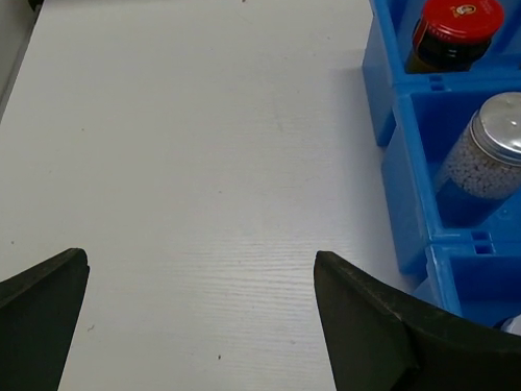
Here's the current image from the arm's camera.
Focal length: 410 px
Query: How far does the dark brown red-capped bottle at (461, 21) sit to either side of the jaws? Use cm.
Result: 21.9 cm right
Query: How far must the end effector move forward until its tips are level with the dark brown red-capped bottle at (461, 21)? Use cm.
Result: 27.1 cm
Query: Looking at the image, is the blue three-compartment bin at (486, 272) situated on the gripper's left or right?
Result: Right
